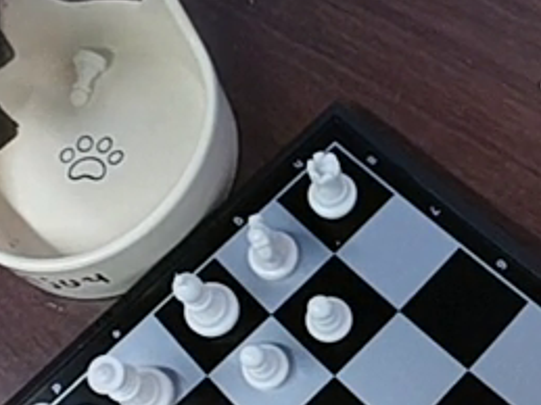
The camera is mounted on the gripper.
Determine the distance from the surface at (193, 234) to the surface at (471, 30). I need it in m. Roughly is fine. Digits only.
0.15
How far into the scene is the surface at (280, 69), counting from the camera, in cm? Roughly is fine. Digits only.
31
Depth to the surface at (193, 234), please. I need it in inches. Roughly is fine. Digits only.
11
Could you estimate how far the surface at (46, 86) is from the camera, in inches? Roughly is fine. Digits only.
13
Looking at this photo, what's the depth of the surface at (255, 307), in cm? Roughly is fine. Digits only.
25
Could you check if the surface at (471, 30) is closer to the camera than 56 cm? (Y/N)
Y
